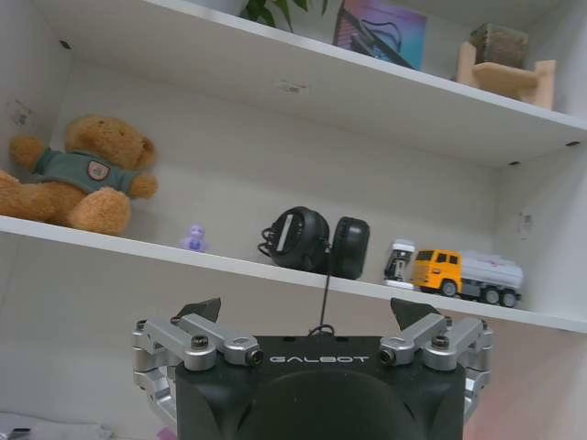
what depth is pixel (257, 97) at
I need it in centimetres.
70.8 cm from the camera.

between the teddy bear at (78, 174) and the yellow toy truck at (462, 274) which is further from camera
Looks like the yellow toy truck.

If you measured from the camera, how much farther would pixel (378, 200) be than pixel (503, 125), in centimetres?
by 13.5 cm

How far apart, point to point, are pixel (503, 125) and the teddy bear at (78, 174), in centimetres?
They're about 73.0 cm apart.

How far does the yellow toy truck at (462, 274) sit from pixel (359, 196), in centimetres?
They're about 25.6 cm apart.

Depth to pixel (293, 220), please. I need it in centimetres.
Approximately 54.4 cm.

